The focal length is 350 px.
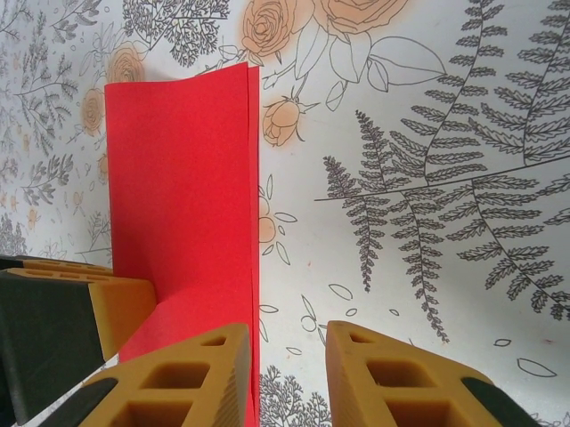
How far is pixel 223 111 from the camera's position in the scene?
5.95 inches

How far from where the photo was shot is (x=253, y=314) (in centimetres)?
15.4

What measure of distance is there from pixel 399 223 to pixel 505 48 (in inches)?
2.20

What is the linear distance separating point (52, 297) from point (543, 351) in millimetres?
171

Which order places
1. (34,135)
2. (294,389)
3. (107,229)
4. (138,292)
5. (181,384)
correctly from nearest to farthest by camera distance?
(181,384), (294,389), (138,292), (107,229), (34,135)

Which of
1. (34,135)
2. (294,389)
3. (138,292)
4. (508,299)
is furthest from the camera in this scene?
(34,135)

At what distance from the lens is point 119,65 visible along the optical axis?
7.95 inches

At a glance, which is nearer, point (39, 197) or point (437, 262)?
point (437, 262)

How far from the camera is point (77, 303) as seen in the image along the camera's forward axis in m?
0.15

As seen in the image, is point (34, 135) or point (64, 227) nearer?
point (64, 227)

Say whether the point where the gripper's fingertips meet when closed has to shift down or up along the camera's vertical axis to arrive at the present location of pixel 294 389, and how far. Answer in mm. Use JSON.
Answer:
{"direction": "down", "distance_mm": 39}

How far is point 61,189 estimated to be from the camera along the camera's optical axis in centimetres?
26.3

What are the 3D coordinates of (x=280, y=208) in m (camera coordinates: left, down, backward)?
(0.002, -0.002, -0.141)

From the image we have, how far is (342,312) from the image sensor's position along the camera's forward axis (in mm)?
128

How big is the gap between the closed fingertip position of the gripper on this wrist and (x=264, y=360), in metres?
0.07

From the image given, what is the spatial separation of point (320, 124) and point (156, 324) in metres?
0.14

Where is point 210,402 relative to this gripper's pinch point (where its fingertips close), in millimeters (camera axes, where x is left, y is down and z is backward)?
(13, -2, 35)

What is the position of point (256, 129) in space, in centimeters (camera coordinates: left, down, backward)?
(1.2, -3.4, -14.4)

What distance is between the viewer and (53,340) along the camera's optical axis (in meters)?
0.14

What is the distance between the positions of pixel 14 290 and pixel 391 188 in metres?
0.15

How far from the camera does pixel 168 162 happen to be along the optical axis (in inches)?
6.79

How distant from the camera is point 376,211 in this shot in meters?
0.12

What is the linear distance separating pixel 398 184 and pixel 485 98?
0.03 metres

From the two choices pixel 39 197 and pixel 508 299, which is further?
pixel 39 197

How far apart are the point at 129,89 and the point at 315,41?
11.1 cm

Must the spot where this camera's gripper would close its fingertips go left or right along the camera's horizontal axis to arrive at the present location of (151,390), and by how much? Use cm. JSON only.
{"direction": "left", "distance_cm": 2.4}

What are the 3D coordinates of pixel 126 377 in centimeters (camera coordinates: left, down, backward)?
(3.0, 3.1, -6.5)
